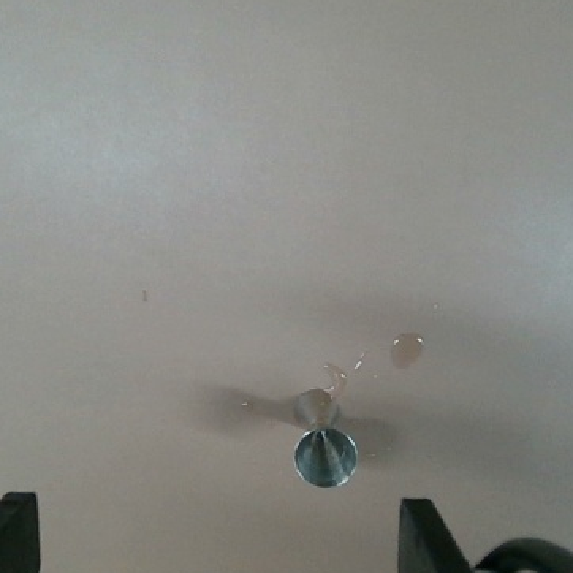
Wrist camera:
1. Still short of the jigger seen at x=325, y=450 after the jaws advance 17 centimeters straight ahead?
Yes
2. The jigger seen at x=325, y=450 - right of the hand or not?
Yes
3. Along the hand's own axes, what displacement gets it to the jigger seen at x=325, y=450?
6.2 centimeters right, then 8.6 centimeters down, then 31.1 centimeters forward
